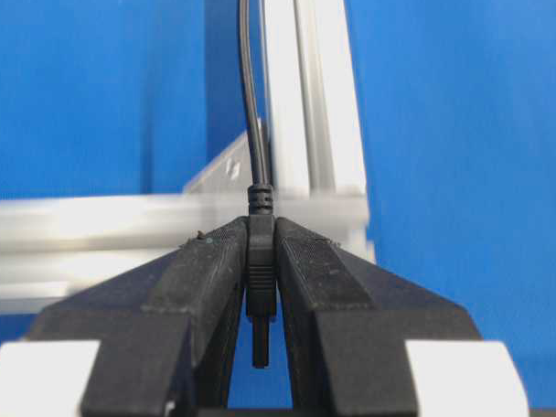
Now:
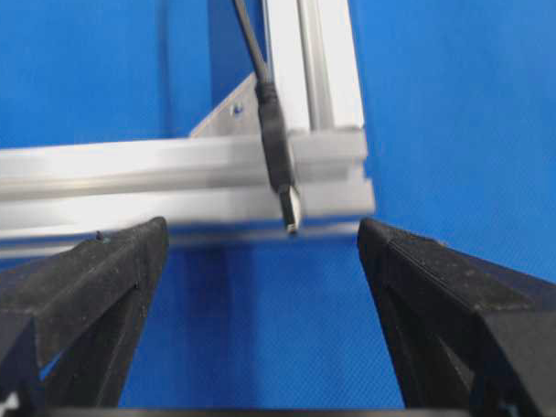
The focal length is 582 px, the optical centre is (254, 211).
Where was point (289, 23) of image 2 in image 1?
[290, 72]
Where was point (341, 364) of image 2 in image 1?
out of view
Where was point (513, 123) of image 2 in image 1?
[521, 181]
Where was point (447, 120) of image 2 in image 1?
[453, 176]
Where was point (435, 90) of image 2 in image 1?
[441, 143]
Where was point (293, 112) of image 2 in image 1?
[292, 172]
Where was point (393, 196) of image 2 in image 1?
[395, 256]
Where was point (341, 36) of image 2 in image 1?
[345, 89]
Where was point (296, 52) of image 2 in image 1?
[297, 104]
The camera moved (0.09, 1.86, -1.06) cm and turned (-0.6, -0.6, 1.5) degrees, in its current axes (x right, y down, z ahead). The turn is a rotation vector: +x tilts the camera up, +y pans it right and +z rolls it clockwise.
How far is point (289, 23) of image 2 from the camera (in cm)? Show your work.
Match in image 1: (290, 72)
Lens distortion: small
Corrected for the turn = (290, 72) rotated by (0.6, 0.6, -1.5) degrees = (292, 64)
Shift in y = 64 − 23 = 41 px
Pixels from centre = 64 − 211 = -147 px
Depth = (focal length × move down − pixels from centre × move ahead) ÷ shift = (582 × 1.86 − (-147) × (-1.06)) ÷ 41 = (1082.52 − 155.82) ÷ 41 = 926.7 ÷ 41 = 22.6 cm
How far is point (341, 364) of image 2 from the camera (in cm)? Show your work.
Match in image 1: out of view, so can't triangulate
Depth ≈ 19.9 cm
